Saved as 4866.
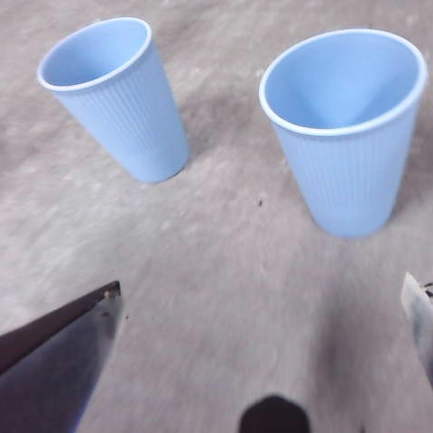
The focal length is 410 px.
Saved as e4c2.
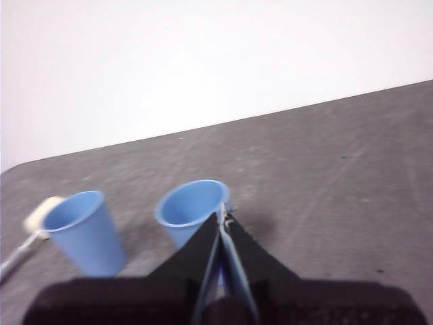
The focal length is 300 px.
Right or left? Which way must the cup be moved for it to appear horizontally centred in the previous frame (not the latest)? right
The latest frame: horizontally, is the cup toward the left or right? left
